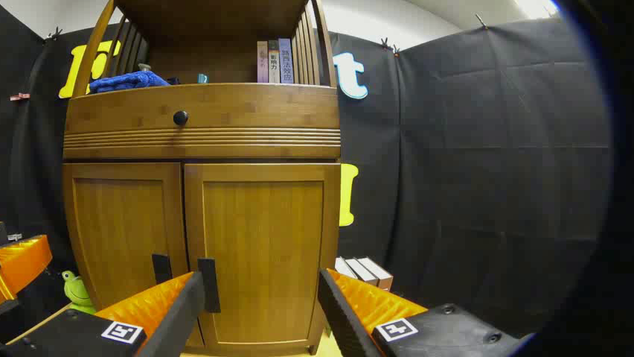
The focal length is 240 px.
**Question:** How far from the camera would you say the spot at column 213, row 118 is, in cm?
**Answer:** Approximately 35.0 centimeters.

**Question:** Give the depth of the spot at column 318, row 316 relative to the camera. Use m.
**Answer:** Looks like 0.426 meters.

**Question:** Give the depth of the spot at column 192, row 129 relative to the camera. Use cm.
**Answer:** The camera is 34.1 centimeters from the spot at column 192, row 129.

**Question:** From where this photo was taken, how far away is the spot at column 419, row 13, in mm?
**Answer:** Roughly 1268 millimeters.

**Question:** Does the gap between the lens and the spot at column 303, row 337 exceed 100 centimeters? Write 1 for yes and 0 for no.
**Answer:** 0

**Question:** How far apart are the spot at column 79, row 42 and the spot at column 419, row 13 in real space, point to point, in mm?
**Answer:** About 2132 millimeters apart.

